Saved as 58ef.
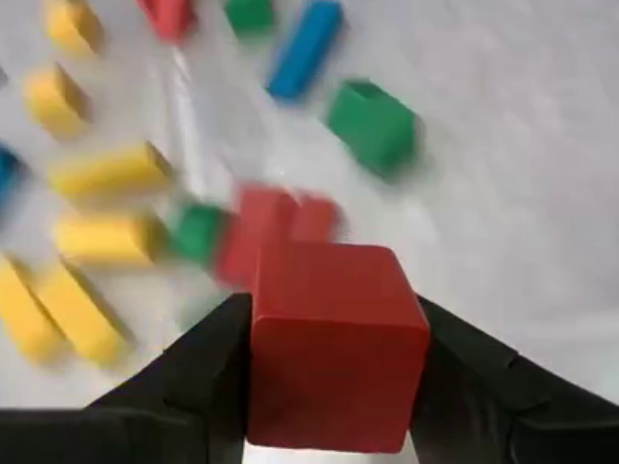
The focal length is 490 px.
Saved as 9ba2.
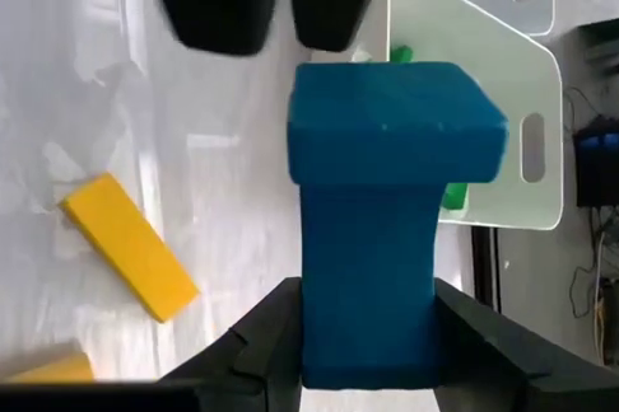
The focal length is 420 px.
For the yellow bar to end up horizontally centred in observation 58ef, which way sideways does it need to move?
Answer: Right
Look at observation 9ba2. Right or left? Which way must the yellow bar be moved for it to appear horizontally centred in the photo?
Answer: Right
